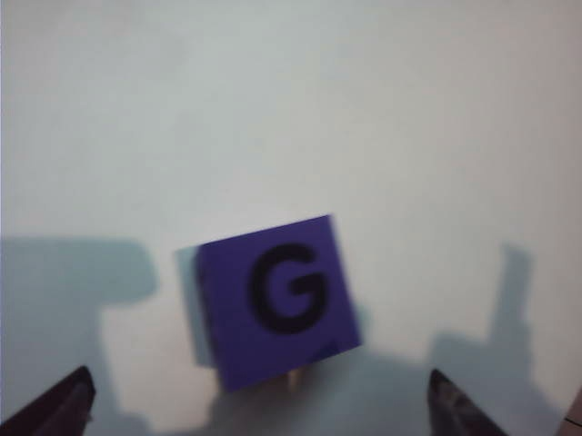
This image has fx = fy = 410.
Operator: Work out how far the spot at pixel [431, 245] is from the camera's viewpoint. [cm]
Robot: 22.4
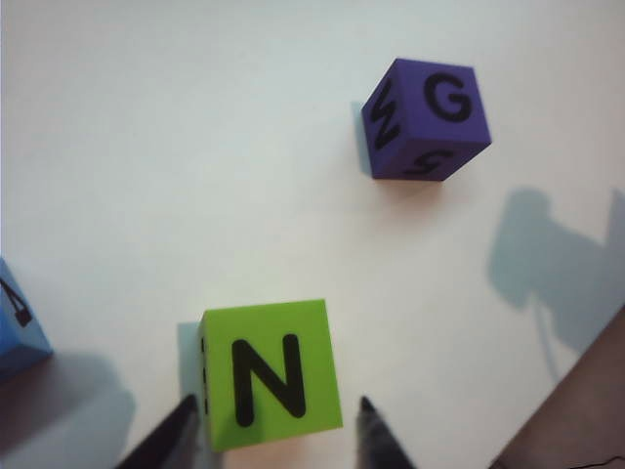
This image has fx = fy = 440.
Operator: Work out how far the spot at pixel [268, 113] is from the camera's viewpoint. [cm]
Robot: 26.4
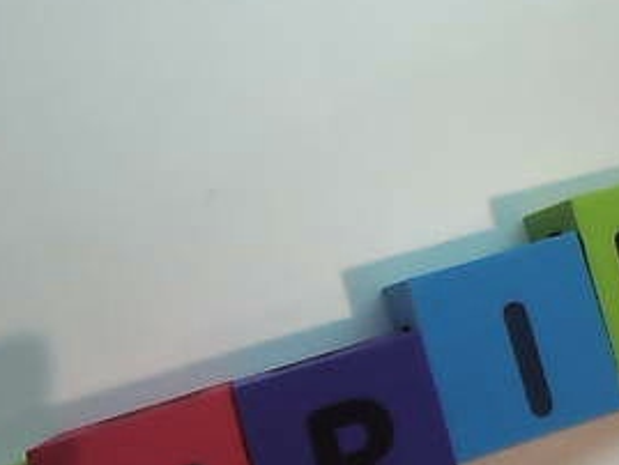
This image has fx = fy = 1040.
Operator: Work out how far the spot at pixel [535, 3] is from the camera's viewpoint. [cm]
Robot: 34.1
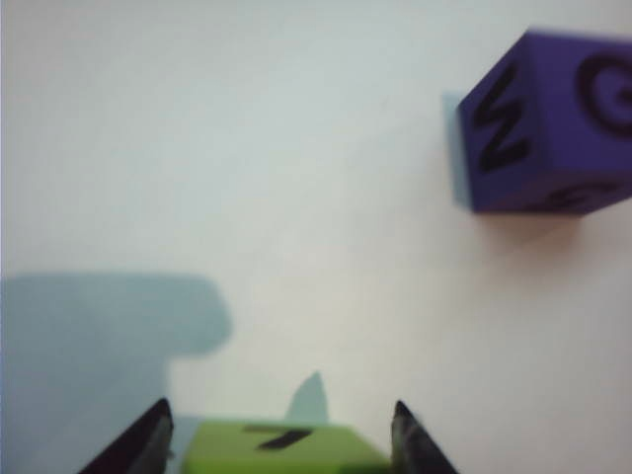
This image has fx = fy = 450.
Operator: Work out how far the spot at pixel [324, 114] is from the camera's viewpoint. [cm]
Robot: 17.9
